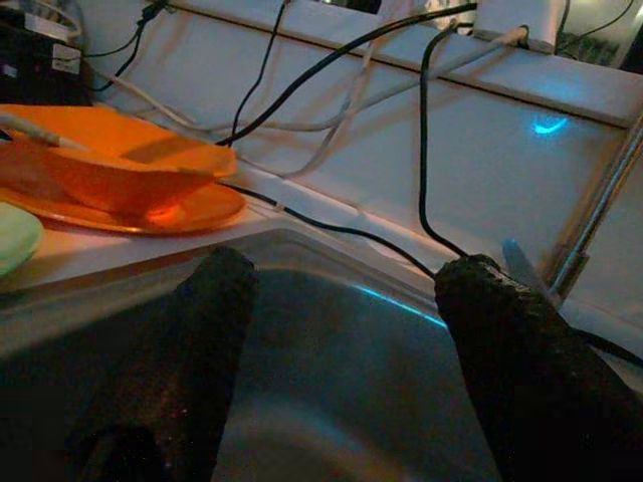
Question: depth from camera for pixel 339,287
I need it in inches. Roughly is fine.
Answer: 15 in.

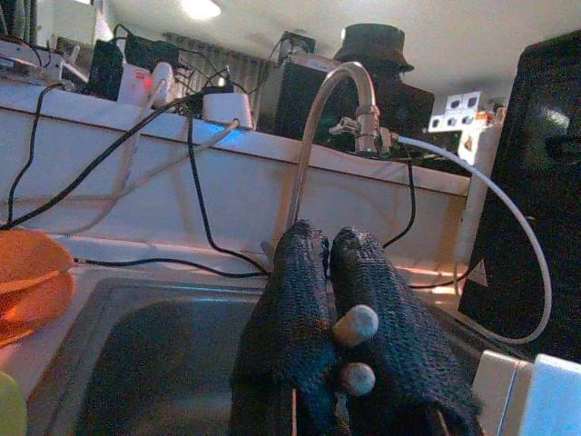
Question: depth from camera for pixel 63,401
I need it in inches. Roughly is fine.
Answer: 11 in.

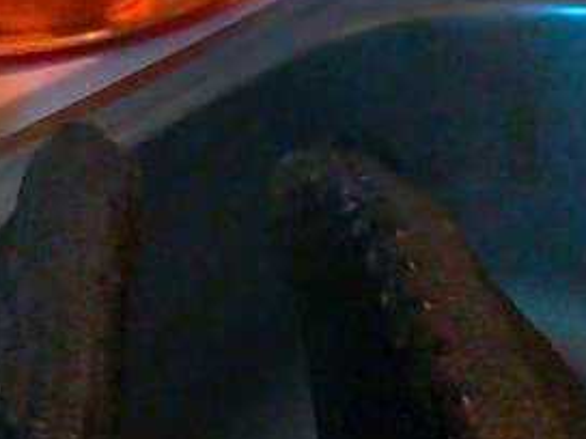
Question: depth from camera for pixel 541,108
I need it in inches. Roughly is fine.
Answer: 16 in.

